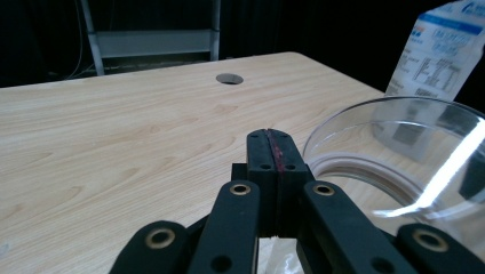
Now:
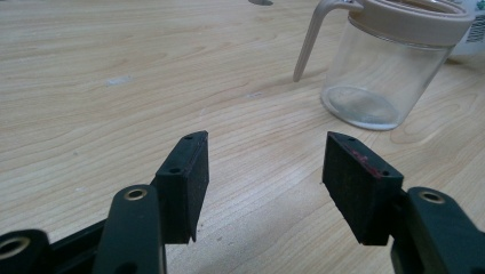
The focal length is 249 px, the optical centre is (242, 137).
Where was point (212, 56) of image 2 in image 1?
[141, 187]
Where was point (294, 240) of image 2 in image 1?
out of view
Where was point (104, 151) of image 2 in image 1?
out of view
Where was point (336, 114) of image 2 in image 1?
out of view
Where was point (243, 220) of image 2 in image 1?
out of view
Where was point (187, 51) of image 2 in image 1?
[111, 181]
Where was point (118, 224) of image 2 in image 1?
on the gripper
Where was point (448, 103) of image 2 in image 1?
hidden
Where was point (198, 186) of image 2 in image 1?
on the gripper
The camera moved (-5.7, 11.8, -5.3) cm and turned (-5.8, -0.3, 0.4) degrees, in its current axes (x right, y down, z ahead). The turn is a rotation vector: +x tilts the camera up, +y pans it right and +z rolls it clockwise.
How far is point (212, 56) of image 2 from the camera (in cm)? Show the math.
Same point in image 1: (141, 187)
Lens distortion: small
Without the rotation = (141, 187) rotated by (5.8, 0.3, -0.4) degrees = (144, 162)
Shift in y = 162 − 56 = 106 px
Pixels from centre = 162 − 137 = 25 px
Depth = (focal length × move down − pixels from centre × move ahead) ÷ shift = (249 × 11.8 − 25 × (-5.3)) ÷ 106 = (2938.2 − (-132.5)) ÷ 106 = 3070.7 ÷ 106 = 29.0 cm
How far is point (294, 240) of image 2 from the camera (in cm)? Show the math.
Same point in image 1: out of view, so can't triangulate
Estimated depth ≈ 13.4 cm
